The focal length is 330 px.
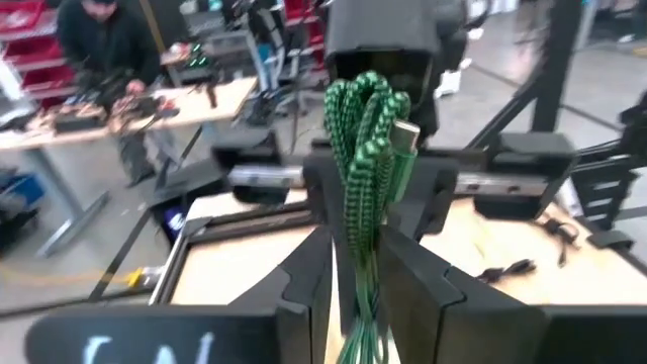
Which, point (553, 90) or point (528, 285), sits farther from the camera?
point (553, 90)

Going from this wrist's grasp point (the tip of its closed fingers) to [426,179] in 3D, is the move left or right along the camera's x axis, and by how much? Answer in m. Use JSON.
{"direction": "right", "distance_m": 0.036}

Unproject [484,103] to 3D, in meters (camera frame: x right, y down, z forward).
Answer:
(1.541, -0.793, 3.166)

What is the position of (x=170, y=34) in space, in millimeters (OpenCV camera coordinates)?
(-1848, -1783, 3850)

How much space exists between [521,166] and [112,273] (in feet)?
7.351

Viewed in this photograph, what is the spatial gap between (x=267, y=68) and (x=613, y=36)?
4250 mm

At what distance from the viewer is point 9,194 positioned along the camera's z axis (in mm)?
2392

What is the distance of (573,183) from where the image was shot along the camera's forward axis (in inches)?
26.25

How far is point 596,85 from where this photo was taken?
3.143 meters

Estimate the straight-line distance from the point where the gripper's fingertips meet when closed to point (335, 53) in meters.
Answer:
0.081

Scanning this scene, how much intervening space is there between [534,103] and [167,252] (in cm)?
200.6

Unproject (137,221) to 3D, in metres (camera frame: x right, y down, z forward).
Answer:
(-1.332, 0.260, 2.301)

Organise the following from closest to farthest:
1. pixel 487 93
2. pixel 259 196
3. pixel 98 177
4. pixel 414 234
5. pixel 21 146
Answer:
pixel 414 234
pixel 259 196
pixel 21 146
pixel 98 177
pixel 487 93

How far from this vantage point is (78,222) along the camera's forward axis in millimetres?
2331

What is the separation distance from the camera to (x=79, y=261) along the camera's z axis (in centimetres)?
202.2

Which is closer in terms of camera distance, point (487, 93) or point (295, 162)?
point (295, 162)

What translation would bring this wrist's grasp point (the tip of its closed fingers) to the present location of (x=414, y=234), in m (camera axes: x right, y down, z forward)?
(0.031, 0.004, 0.043)

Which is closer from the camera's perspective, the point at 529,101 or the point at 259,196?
the point at 259,196

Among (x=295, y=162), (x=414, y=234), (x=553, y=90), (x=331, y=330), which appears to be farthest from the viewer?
(x=553, y=90)

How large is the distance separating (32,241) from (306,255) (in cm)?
304.3

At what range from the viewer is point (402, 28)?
13.6 centimetres

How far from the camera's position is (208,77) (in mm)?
2134

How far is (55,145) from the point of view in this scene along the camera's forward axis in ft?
5.581

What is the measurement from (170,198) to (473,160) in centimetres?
119.9

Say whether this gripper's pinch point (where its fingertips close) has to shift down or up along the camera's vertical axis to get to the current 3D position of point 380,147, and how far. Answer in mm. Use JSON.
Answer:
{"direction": "up", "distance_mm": 31}

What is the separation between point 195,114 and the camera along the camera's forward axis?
1693 millimetres

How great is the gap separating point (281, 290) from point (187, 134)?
3310 mm
